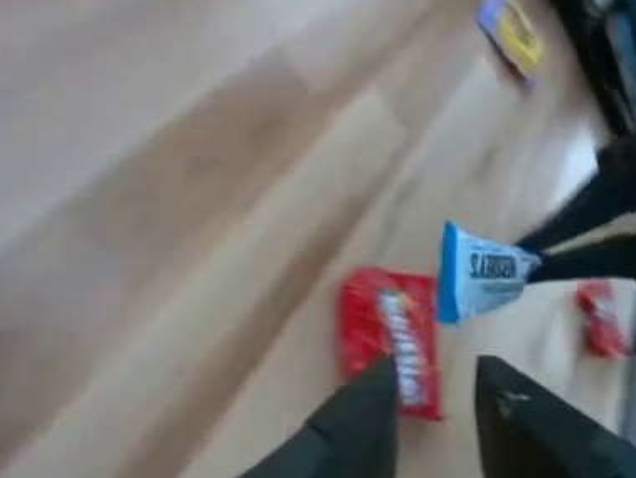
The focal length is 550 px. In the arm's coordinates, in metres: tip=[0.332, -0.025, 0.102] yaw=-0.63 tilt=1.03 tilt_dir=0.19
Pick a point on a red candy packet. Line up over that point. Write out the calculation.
Red candy packet: at (386, 312)
Going straight down, the gripper lands at: (166, 420)
Error right in the image ~ 0.096 m
Error up in the image ~ 0.057 m
Image right, in the arm's axes = (cos(yaw), sin(yaw)) = (cos(-0.63), sin(-0.63)) = (0.808, -0.589)
Image up, in the arm's axes = (-sin(yaw), cos(yaw)) = (0.589, 0.808)
Move = error right * image right + error up * image up = 0.096 * (0.808, -0.589) + 0.057 * (0.589, 0.808) = (0.111, -0.010) m
Goal = tip + move = (0.332, -0.025) + (0.111, -0.010) = (0.443, -0.035) m
Distance to move = sqrt(0.111**2 + (-0.010)**2) = 0.111 m
Lined up already (within 0.02 m)? 0.111 >= 0.02, so no
